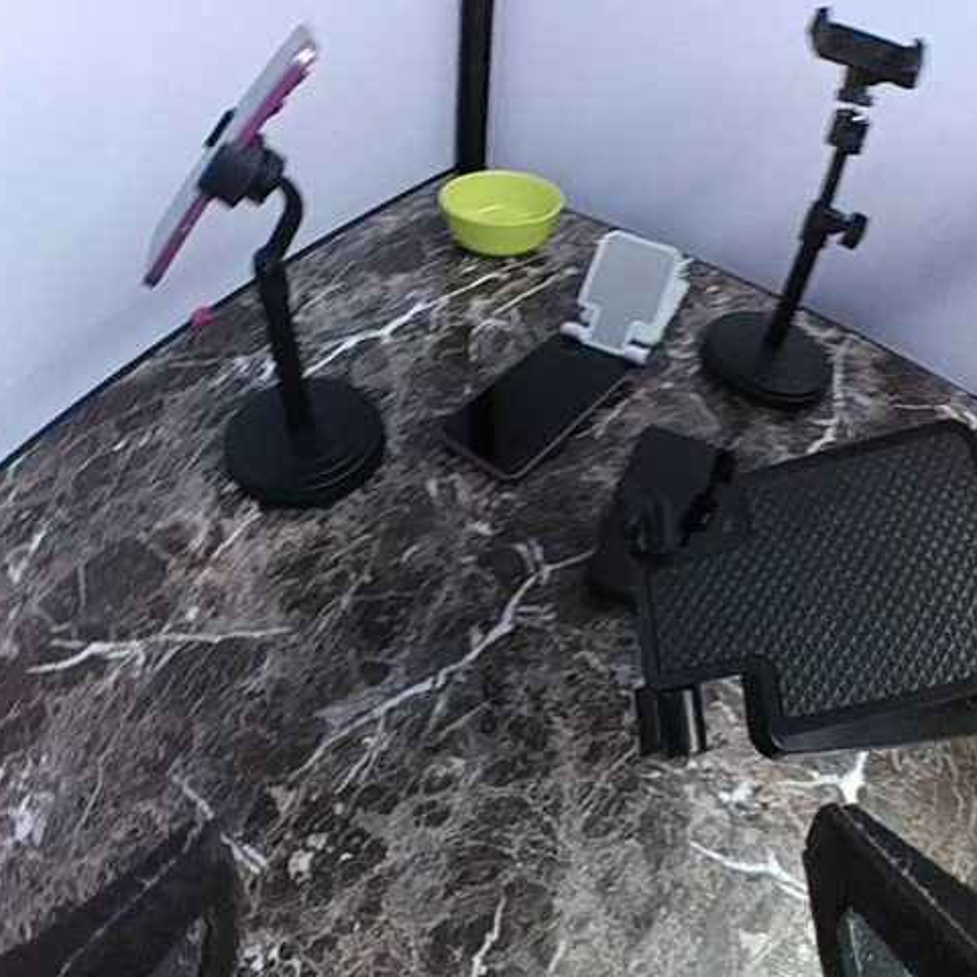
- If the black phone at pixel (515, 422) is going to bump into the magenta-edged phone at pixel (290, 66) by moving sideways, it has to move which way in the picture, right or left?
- Left.
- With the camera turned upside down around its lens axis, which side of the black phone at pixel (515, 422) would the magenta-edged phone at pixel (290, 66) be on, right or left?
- Right.
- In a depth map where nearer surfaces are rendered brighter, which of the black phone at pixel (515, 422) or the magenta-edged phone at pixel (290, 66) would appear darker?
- The black phone.
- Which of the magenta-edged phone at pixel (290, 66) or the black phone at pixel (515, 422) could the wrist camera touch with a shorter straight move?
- The magenta-edged phone.
